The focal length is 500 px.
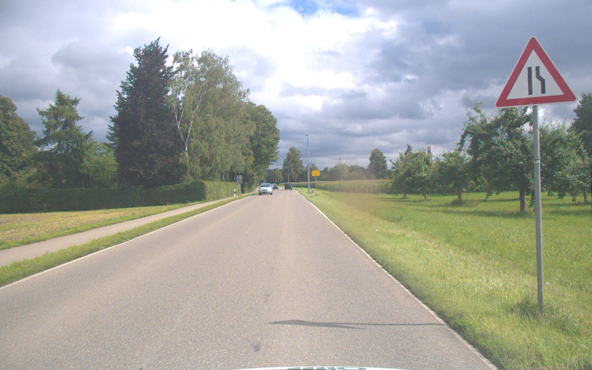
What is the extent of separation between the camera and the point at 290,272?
27.7 ft

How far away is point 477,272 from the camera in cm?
836

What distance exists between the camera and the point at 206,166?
6694 cm

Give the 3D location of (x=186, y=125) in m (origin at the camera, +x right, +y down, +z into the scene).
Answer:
(-15.17, -7.12, 65.98)

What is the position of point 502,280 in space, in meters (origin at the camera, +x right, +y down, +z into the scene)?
(3.29, 1.52, 8.10)

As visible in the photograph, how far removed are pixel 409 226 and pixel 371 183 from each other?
191 feet

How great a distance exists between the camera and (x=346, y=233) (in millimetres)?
14895

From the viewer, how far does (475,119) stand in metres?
5.79

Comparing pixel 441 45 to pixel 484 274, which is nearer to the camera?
pixel 441 45

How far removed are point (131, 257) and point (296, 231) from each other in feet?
20.2

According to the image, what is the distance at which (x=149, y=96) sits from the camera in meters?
64.8

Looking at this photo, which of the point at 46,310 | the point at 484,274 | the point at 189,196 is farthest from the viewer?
the point at 189,196

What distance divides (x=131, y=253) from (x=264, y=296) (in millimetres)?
5706

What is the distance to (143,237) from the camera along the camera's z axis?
48.8ft

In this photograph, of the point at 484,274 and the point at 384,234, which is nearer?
the point at 484,274

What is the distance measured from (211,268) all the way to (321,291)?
260 cm

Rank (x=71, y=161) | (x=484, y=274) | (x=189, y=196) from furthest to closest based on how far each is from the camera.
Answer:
1. (x=71, y=161)
2. (x=189, y=196)
3. (x=484, y=274)

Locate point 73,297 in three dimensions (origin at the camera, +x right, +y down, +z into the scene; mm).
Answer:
(-3021, 1461, 6623)

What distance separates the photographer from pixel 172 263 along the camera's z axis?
9.54 m

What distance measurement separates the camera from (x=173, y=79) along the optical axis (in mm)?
65752

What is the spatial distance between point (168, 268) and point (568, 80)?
22.8 feet

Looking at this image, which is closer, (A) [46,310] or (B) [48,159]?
(A) [46,310]

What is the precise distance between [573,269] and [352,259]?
399 cm
